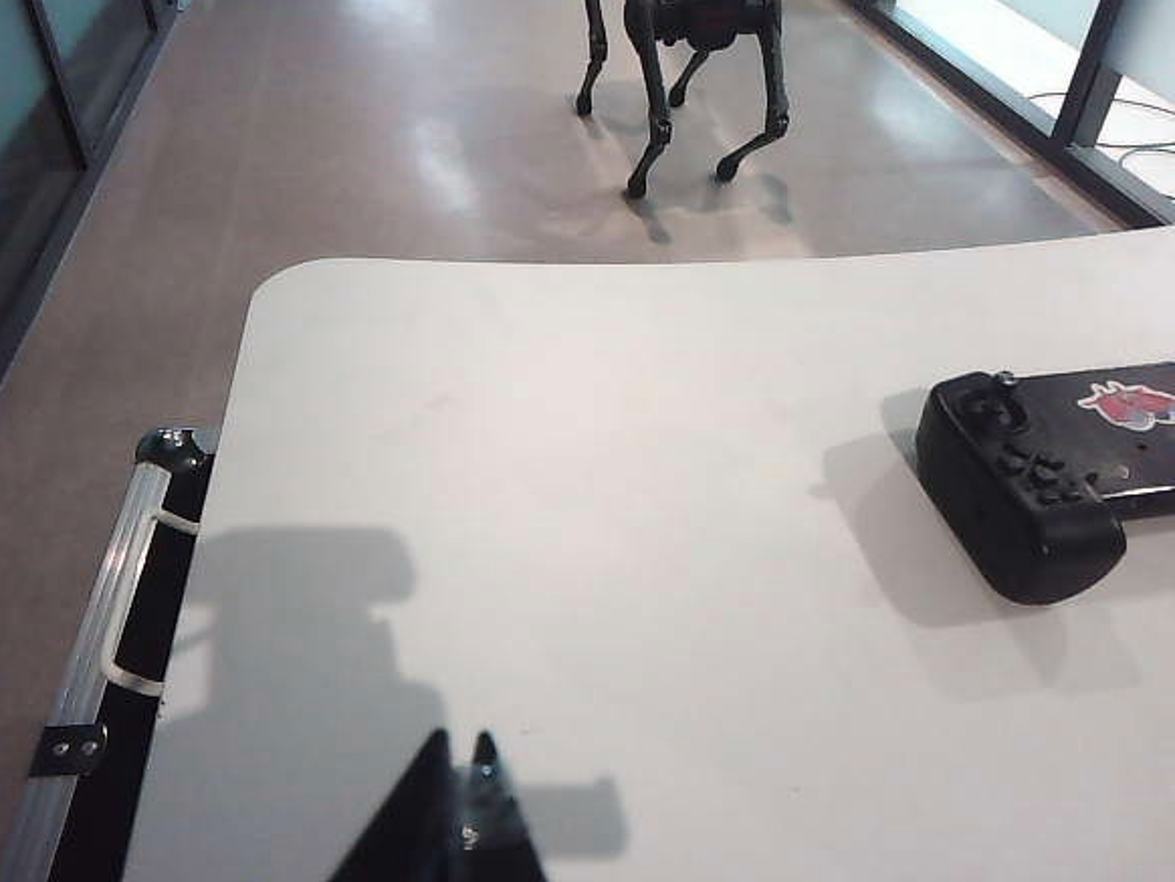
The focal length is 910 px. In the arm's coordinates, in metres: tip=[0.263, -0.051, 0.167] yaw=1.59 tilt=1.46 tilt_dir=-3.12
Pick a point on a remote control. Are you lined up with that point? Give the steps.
Remote control: pixel (1044, 469)
Going straight down, the gripper lands: below the picture
Gap right in the picture ≈ 0.199 m
Gap up in the picture ≈ 0.229 m
Picture right, in the arm's axes = (cos(yaw), sin(yaw)) = (cos(1.59), sin(1.59)) = (-0.019, 1.000)
Picture up, in the arm's axes = (-sin(yaw), cos(yaw)) = (-1.000, -0.019)
Move = gap right × picture right + gap up × picture up = 0.199 × (-0.019, 1.000) + 0.229 × (-1.000, -0.019) = (-0.233, 0.195) m
Goal = tip + move = (0.263, -0.051) + (-0.233, 0.195) = (0.030, 0.144) m
Distance to move = √((-0.233)² + 0.195²) = 0.304 m
Lined up (within 0.02 m)? 0.304 ≥ 0.02, so no
